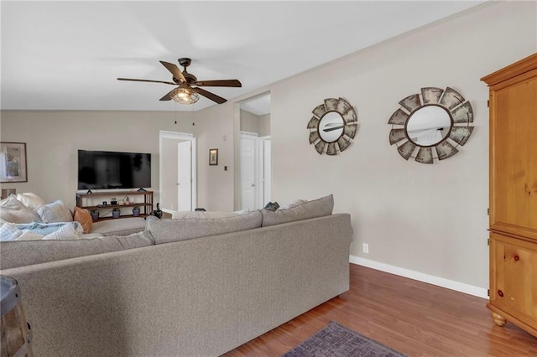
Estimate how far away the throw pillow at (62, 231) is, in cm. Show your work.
Edge pixels: (44, 236), (82, 234)
Real size ≈ 23.4 cm
Apparent size = sqrt((82 - 44)^2 + (236 - 234)^2) = 38 px
Focal length ≈ 270 px
Depth = focal length * real size / apparent size = 270 * 23.4 / 38 = 166.3 cm
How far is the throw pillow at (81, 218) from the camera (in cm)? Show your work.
Edge pixels: (74, 207), (91, 230)
Real size ≈ 34.3 cm
Apparent size = sqrt((91 - 74)^2 + (230 - 207)^2) = 29 px
Depth = focal length * real size / apparent size = 270 * 34.3 / 29 = 319.3 cm
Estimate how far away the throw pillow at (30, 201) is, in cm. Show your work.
Edge pixels: (18, 193), (42, 205)
Real size ≈ 34.1 cm
Apparent size = sqrt((42 - 18)^2 + (205 - 193)^2) = 27 px
Depth = focal length * real size / apparent size = 270 * 34.1 / 27 = 341.0 cm
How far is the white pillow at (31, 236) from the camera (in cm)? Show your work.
Edge pixels: (17, 237), (43, 237)
Real size ≈ 13.2 cm
Apparent size = 43 - 17 = 26 px
Depth = focal length * real size / apparent size = 270 * 13.2 / 26 = 137.1 cm
